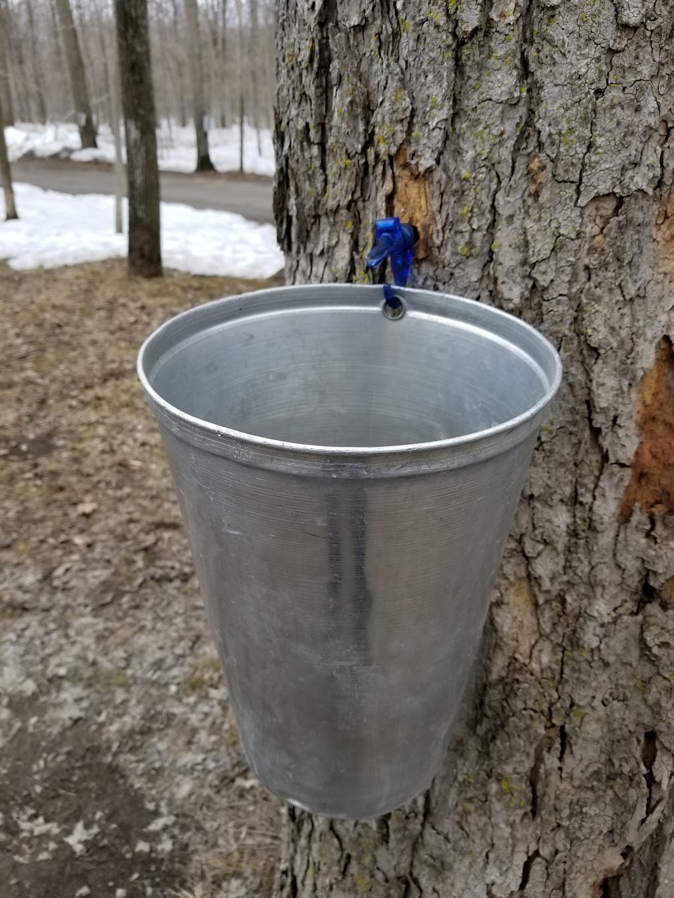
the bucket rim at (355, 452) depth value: 0.518 m.
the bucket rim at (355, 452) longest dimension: 0.255 m.
